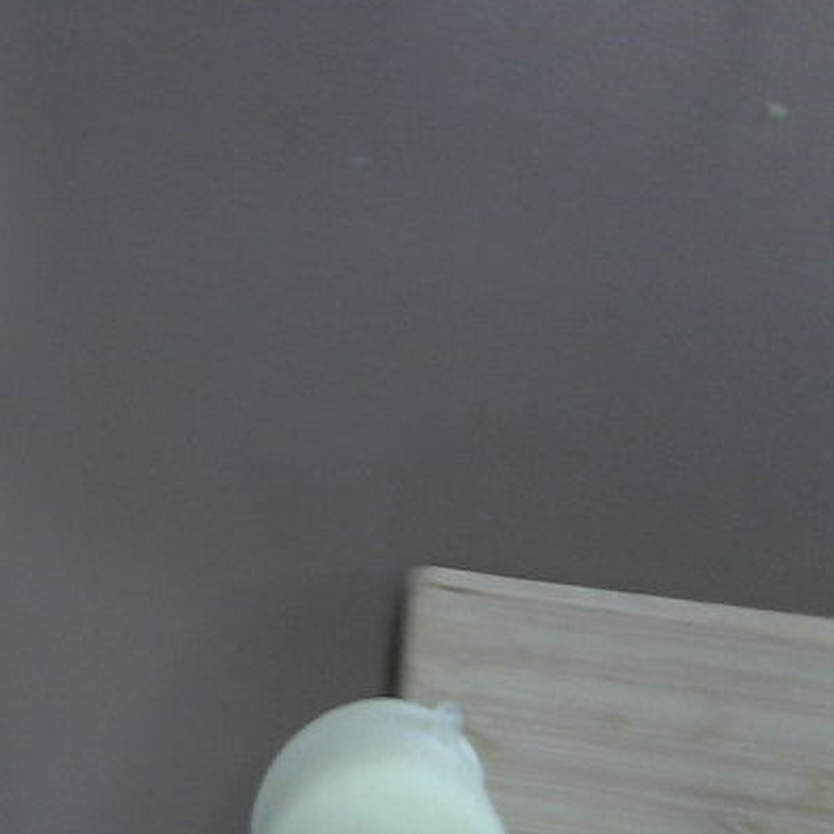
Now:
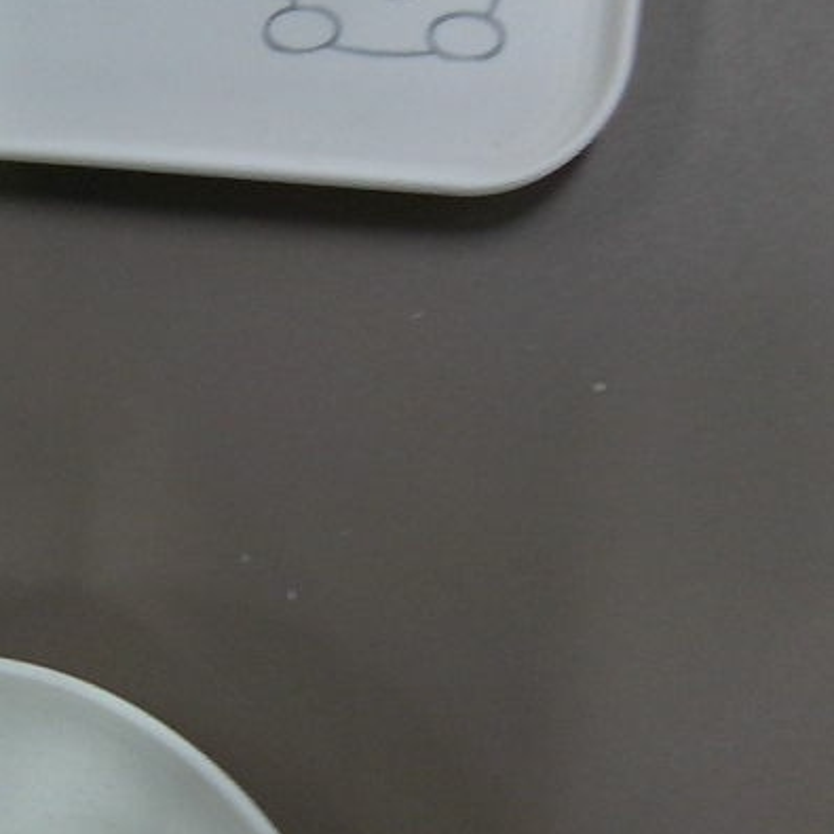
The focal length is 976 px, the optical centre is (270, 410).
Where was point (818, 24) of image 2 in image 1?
out of view
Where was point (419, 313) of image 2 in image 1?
out of view
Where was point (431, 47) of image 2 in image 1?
out of view
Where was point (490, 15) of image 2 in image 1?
out of view
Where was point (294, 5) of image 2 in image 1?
out of view
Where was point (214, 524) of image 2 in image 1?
out of view
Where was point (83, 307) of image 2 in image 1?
out of view
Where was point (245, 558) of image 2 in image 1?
out of view
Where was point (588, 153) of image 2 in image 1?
out of view
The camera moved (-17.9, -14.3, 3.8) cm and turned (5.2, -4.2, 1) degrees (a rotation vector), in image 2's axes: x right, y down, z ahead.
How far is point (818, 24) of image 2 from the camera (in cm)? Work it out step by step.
Same point in image 1: out of view, so can't triangulate
Depth by eye ≈ 22.6 cm
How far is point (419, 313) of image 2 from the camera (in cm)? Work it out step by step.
Same point in image 1: out of view, so can't triangulate
Depth by eye ≈ 23.9 cm
